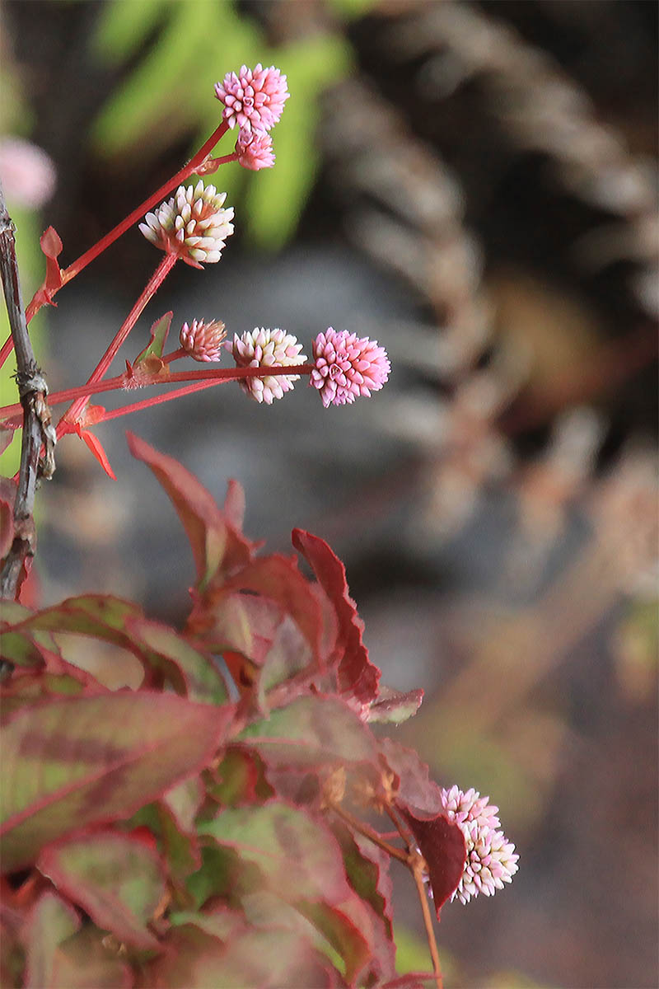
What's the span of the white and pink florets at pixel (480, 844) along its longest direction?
0.012 m.
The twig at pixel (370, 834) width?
0.001 m.
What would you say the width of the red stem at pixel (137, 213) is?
0.001 m.
